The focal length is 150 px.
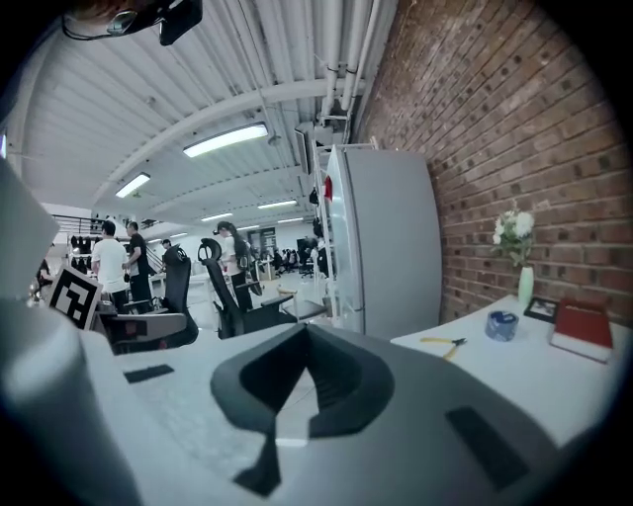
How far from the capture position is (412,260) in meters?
0.685

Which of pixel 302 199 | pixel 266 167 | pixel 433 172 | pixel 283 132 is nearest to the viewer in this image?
pixel 433 172

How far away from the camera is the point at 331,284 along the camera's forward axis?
4.001 feet

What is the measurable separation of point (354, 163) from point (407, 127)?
2.159 ft

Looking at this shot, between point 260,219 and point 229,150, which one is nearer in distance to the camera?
point 229,150

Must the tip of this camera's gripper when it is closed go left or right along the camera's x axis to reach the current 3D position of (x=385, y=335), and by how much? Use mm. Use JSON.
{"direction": "right", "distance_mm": 405}

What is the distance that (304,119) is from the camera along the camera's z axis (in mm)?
1738

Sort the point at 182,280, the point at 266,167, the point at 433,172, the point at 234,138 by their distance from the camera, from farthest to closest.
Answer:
the point at 266,167
the point at 234,138
the point at 182,280
the point at 433,172

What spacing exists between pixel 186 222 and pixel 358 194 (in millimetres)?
4463

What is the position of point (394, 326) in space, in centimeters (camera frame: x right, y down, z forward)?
(44.5, 39.4, 69.4)

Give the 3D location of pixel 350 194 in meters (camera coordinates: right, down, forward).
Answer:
(0.190, -0.282, 0.676)

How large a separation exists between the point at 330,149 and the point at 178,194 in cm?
398.6

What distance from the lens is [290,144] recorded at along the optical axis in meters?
2.307

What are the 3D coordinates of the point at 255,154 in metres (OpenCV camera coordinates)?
(-1.025, -1.834, 2.405)

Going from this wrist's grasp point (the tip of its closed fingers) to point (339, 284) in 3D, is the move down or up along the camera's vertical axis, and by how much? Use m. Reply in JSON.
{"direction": "down", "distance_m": 0.169}

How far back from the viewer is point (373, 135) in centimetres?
129.8

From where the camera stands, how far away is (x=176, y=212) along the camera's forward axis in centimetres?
326.4

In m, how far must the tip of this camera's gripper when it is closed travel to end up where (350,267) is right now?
0.620

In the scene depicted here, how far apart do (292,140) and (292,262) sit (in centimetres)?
276.6

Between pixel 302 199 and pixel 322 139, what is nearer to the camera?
pixel 322 139

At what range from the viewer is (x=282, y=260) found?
3.868m

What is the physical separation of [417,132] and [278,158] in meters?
2.628

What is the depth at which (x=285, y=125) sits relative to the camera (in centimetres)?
180.9

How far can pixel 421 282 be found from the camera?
68.8 cm

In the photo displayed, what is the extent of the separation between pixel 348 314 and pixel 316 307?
617 millimetres

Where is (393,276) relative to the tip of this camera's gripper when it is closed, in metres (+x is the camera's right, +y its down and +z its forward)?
(0.417, 0.063, 0.580)

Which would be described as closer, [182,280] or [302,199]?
[182,280]
